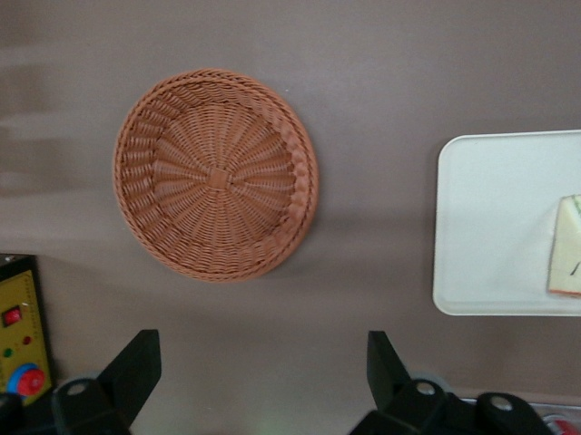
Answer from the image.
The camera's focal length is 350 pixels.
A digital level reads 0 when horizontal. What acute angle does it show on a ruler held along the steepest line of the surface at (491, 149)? 1°.
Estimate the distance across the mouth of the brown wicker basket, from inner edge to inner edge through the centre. 27 cm.
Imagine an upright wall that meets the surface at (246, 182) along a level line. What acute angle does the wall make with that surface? 83°.
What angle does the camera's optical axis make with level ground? 76°.
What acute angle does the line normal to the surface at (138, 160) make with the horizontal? 32°.
